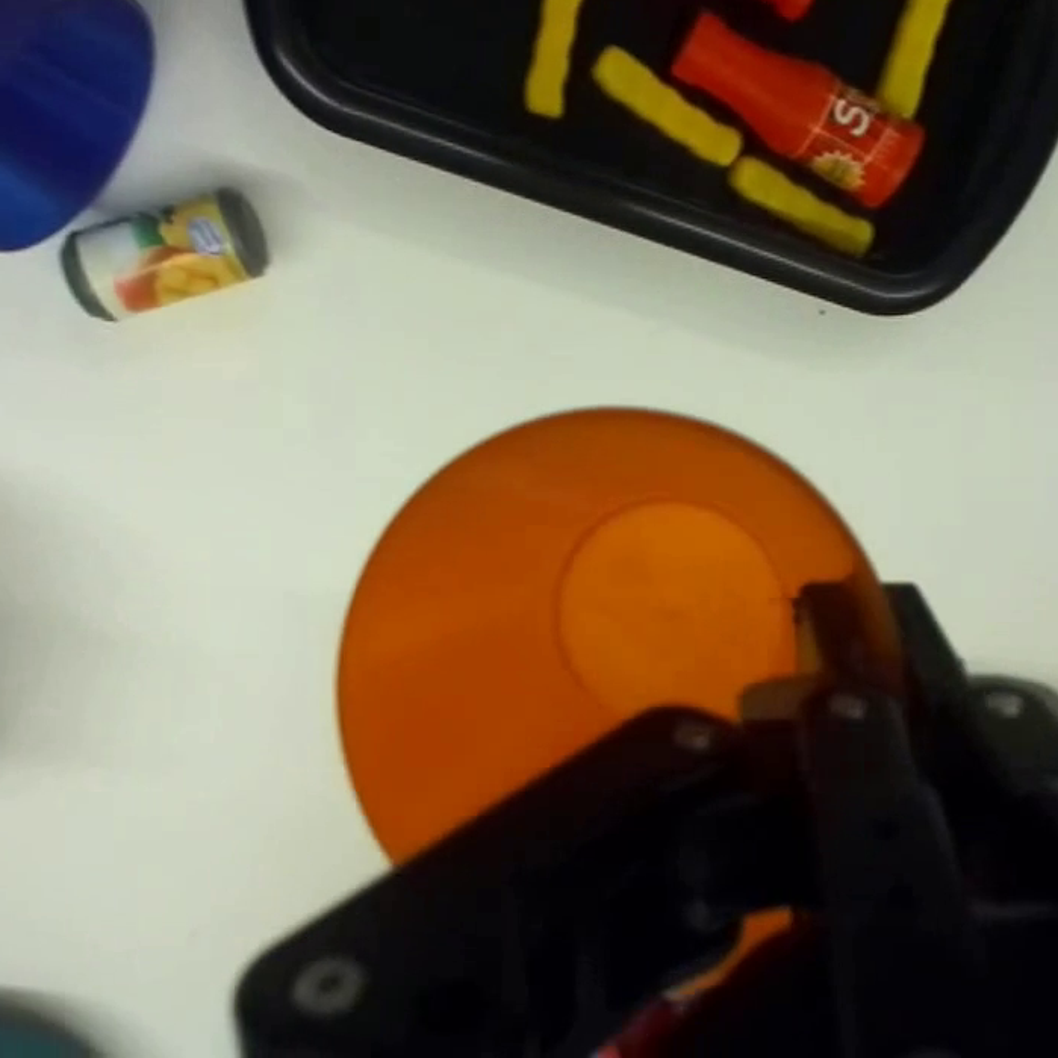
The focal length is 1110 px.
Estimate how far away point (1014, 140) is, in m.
0.36
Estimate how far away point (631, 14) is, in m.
0.35
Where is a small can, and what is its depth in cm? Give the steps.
Position in the image: (167, 252)
Opposite edges: (68, 284), (262, 227)
Size in the image = √((262 - 68)² + (284 - 227)²) = 202 px
Actual size ≈ 5.8 cm
Depth = focal length · actual size / size in the image = 1110 · 5.8 / 202 = 31.9 cm
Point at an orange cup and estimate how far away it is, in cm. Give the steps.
Position in the image: (465, 633)
Opposite edges: (337, 698), (813, 488)
Size in the image = √((813 - 337)² + (698 - 488)²) = 520 px
Actual size ≈ 8.3 cm
Depth = focal length · actual size / size in the image = 1110 · 8.3 / 520 = 17.7 cm
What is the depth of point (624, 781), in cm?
11.2
